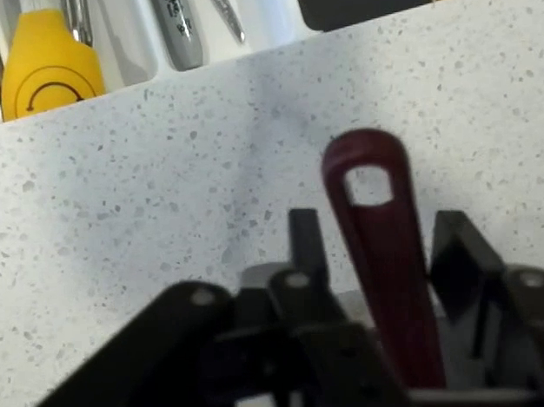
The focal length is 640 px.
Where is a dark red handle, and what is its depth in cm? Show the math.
Pixel: (390, 259)
Edges: (354, 266), (424, 254)
Size in pixels = √((424 - 354)² + (266 - 254)²) = 71 px
Physical size ≈ 1.8 cm
Distance = focal length × physical size / size in pixels = 640 × 1.8 / 71 = 16.2 cm
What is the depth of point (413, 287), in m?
0.169
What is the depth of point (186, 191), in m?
0.298
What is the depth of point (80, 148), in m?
0.291
